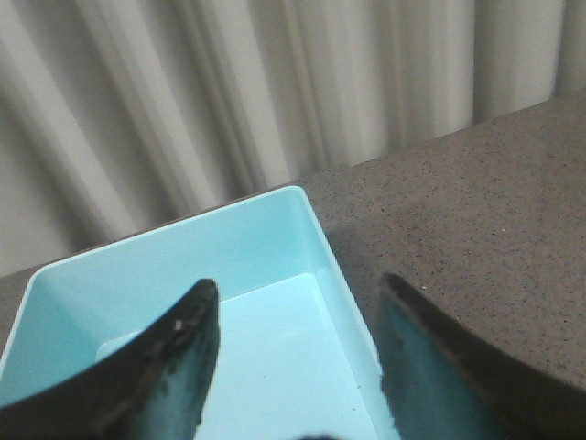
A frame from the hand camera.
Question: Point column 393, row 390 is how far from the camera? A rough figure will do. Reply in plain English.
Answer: About 0.10m from the camera.

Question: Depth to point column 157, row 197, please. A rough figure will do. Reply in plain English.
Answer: About 0.60m.

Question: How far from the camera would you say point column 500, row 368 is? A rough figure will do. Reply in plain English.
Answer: Close to 0.07m.

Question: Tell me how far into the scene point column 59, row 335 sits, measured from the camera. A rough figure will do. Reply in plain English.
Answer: 0.38m.

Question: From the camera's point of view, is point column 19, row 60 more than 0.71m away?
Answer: no

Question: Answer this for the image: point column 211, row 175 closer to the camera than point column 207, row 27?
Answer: no

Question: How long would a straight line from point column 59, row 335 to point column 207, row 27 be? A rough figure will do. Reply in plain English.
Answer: My estimate is 0.33m.

